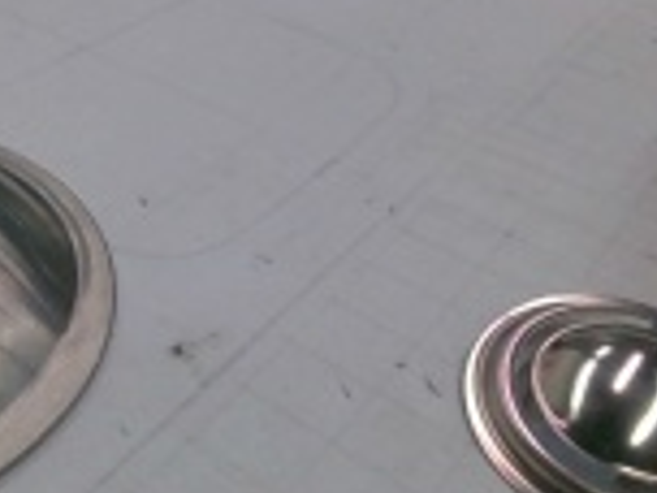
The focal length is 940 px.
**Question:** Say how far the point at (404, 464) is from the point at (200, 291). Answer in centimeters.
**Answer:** approx 6.7 centimeters

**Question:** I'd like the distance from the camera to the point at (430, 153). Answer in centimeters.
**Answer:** Somewhere near 30.3 centimeters.

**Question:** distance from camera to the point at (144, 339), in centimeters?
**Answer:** Looks like 21.8 centimeters.

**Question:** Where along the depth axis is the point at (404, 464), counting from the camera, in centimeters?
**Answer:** Close to 20.3 centimeters.

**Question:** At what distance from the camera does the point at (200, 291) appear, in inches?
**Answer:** 9.2 inches.

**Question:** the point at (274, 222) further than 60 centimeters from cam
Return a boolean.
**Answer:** false

